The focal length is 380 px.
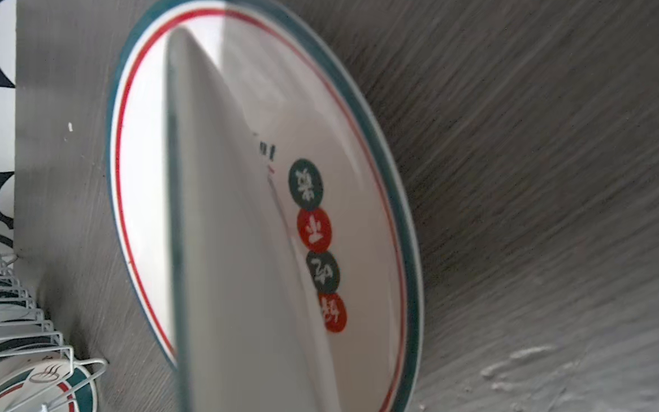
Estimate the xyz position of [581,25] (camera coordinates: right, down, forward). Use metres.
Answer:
(0.061, -0.039, 0.097)

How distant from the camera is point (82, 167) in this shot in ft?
1.050

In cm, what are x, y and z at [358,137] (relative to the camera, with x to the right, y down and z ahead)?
(0.8, -1.8, 11.5)

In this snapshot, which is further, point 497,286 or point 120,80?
point 120,80

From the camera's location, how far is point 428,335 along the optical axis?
137 mm

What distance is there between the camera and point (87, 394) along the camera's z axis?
0.402 m

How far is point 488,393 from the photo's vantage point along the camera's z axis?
0.124 m

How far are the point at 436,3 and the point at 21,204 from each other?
54.1 cm

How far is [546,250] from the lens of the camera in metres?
0.108

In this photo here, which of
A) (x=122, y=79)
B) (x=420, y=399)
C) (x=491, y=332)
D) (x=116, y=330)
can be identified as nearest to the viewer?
(x=491, y=332)

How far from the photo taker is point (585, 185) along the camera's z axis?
10.0 centimetres

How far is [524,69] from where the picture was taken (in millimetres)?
106

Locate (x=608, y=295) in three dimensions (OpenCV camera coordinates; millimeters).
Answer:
(75, 23, 99)

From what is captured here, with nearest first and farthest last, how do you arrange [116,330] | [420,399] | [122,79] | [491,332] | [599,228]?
[599,228], [491,332], [420,399], [122,79], [116,330]

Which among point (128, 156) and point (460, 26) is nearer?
point (460, 26)

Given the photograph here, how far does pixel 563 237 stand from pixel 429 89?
0.057 metres

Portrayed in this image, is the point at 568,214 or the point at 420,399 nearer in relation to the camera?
the point at 568,214

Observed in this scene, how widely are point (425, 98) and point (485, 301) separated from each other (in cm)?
6.4

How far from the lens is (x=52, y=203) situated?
0.388m

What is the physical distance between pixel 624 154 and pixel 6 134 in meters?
0.574

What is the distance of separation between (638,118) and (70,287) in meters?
0.490

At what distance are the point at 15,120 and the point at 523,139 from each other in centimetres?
49.1

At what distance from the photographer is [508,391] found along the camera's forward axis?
120 millimetres
